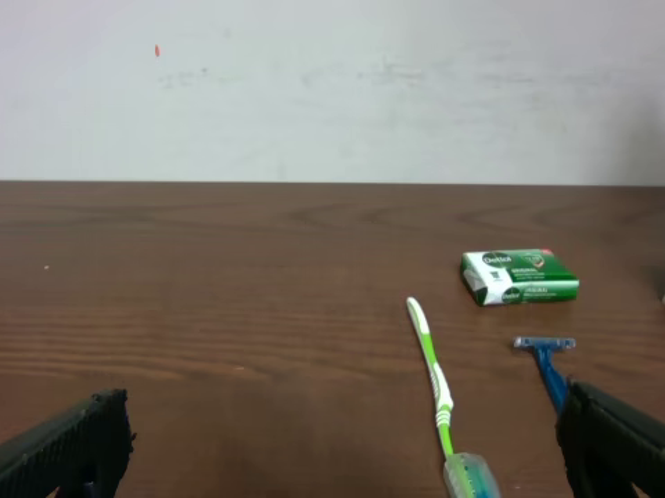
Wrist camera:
- pixel x=64, y=357 compared to pixel x=589, y=300, nearer: Pixel x=64, y=357
- pixel x=395, y=371 compared to pixel x=215, y=40, nearer: Pixel x=395, y=371
- pixel x=547, y=197 compared to pixel x=536, y=347, nearer: Pixel x=536, y=347
- depth to pixel x=10, y=61: 52.8 centimeters
- pixel x=589, y=300 to pixel x=215, y=40 straight line: 48.0 centimeters
